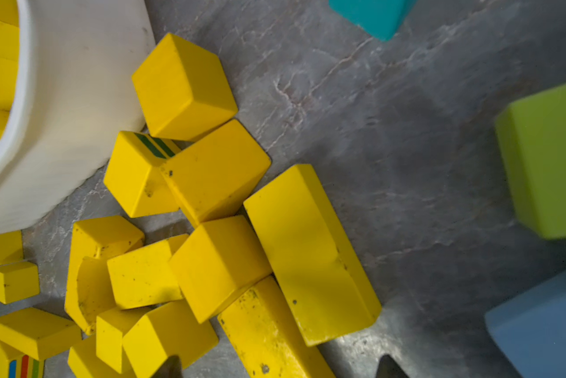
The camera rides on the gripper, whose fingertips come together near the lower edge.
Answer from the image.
### To point the jaws dead-on at the small yellow block at (181, 84), how much should they move horizontally and vertically in the gripper's own frame, in meters?
left 0.039 m / up 0.075 m

### Determine the axial distance between the fingertips and the small yellow block at (181, 84). Measure in meters.
0.064 m

